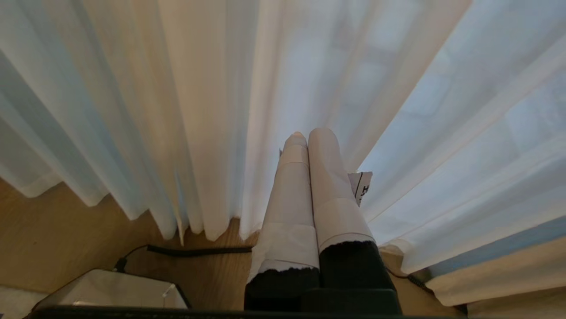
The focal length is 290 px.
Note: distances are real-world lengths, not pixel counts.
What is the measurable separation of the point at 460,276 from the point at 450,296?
102mm

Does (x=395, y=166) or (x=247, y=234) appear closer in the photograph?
(x=395, y=166)

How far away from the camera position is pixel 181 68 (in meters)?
0.442

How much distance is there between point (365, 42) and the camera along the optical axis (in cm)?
42.7

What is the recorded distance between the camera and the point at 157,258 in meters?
1.011

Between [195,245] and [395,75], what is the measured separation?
2.978 ft

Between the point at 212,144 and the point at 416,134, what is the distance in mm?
427

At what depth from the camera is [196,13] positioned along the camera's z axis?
380mm

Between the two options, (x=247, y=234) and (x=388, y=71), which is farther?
(x=247, y=234)

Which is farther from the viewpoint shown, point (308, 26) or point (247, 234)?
point (247, 234)

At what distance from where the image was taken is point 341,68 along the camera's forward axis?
0.470 metres

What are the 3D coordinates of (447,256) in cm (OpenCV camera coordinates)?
(57.1, 33.7, 98.7)

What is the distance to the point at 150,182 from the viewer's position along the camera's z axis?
726mm

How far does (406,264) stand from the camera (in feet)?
3.691

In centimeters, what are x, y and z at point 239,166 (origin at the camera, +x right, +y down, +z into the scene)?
(-11.6, 1.5, 73.8)

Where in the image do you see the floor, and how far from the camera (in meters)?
(66, 230), 1.011 meters

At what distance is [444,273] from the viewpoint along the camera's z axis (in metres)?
1.093

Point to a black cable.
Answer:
[199, 250]

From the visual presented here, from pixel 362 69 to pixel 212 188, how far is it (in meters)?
0.507
